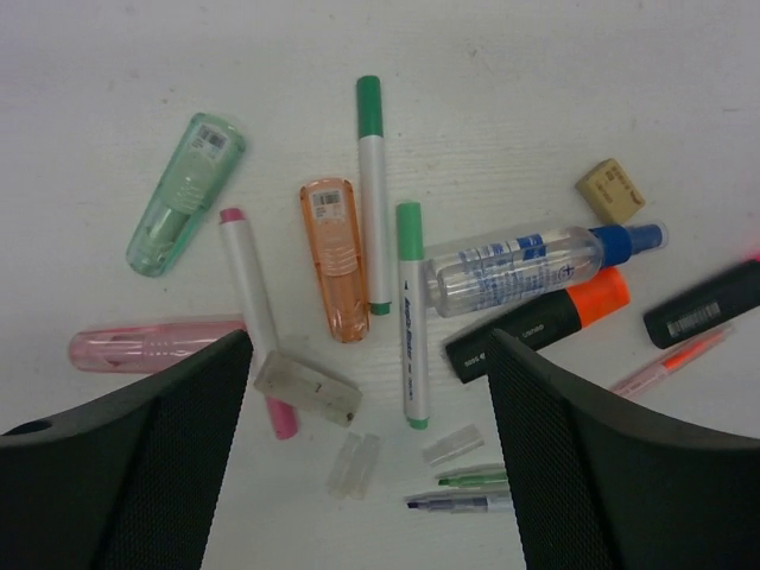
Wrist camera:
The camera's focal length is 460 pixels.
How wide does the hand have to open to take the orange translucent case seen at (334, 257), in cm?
2.5 cm

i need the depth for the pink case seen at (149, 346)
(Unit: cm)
22.6 cm

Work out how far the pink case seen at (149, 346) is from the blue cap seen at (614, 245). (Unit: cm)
24.1 cm

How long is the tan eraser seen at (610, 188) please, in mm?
35 mm

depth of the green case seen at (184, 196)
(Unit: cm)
22.2 cm

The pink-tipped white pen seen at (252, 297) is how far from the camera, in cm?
23.5 cm

